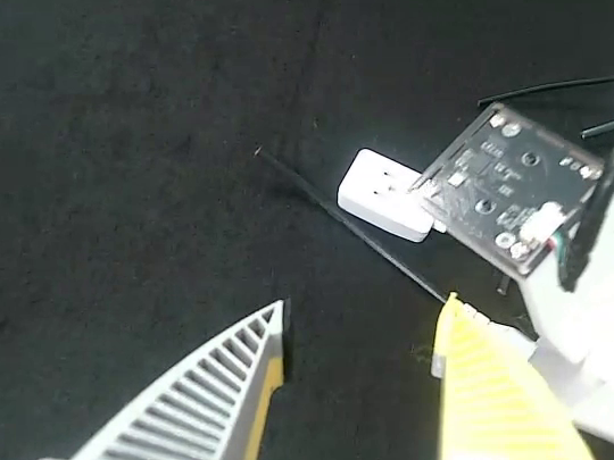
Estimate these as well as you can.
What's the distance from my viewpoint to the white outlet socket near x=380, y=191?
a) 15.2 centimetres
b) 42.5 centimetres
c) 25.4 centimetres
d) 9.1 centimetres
c) 25.4 centimetres
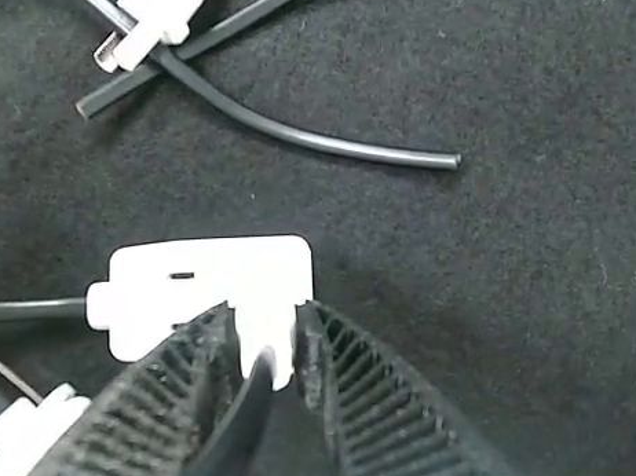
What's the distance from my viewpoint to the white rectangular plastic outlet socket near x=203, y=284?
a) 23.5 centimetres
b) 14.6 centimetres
b) 14.6 centimetres
